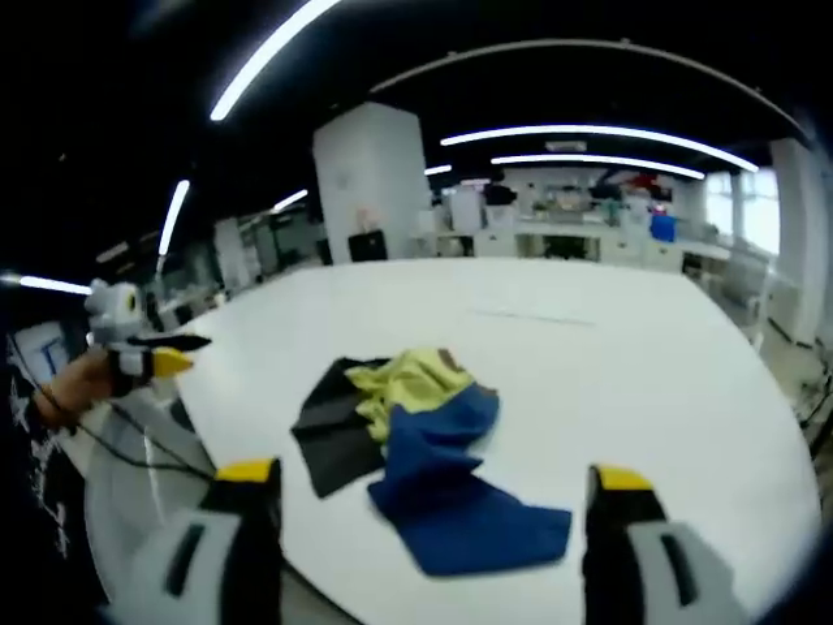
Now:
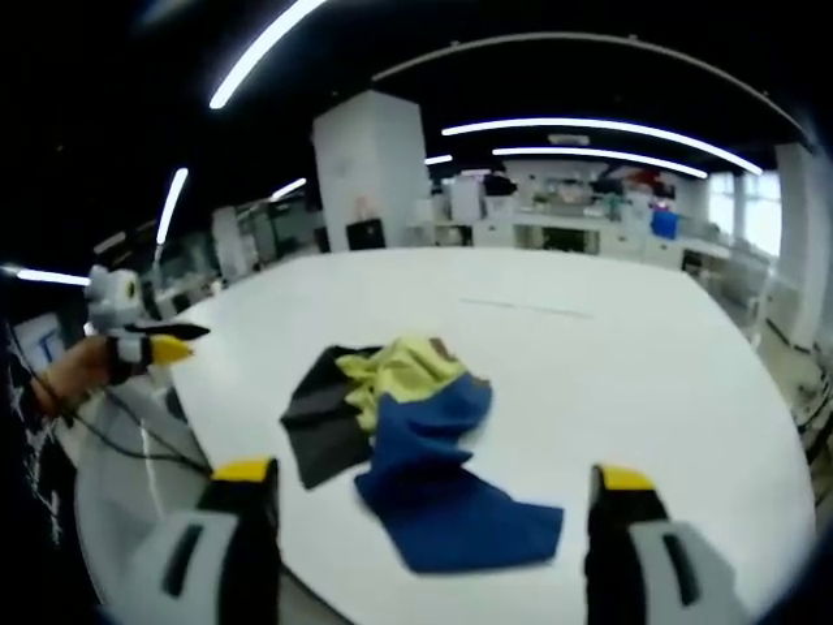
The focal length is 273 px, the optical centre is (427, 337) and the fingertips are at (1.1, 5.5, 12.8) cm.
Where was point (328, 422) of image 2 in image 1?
[339, 432]
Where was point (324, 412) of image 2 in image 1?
[335, 422]
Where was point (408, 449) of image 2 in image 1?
[419, 458]
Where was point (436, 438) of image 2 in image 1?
[447, 446]
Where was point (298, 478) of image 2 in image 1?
[311, 486]
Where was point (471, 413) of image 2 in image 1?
[479, 422]
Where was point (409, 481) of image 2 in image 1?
[421, 488]
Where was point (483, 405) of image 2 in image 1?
[490, 414]
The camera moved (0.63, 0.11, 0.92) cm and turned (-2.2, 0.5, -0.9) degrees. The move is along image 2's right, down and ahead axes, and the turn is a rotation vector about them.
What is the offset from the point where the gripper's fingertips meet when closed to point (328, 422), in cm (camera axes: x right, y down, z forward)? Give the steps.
Same point in image 1: (339, 432)
Lens distortion: small
With the camera's turn undone = (339, 432) rotated by (2.2, -0.5, 0.9) degrees = (336, 419)
Parallax in x = 336 - 328 = 8 px, too small to triangulate
Depth ≈ 31.4 cm
Right of the camera ≈ -12.4 cm
Down from the camera ≈ 10.6 cm
Offset = (right, down, depth) - fingertips = (-12.4, 10.6, 31.4) - (1.1, 5.5, 12.8) = (-13.5, 5.1, 18.6) cm
Is that point where the fingertips would close? no
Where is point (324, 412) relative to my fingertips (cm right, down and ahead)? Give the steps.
Same point in image 1: (335, 422)
Lens distortion: small
With the camera's turn undone = (335, 422) rotated by (2.2, -0.5, 0.9) degrees = (332, 409)
Parallax in x = 332 - 324 = 8 px, too small to triangulate
Depth ≈ 31.9 cm
Right of the camera ≈ -13.0 cm
Down from the camera ≈ 9.4 cm
Offset = (right, down, depth) - fingertips = (-13.0, 9.4, 31.9) - (1.1, 5.5, 12.8) = (-14.1, 3.9, 19.1) cm
Is that point where the fingertips would close? no
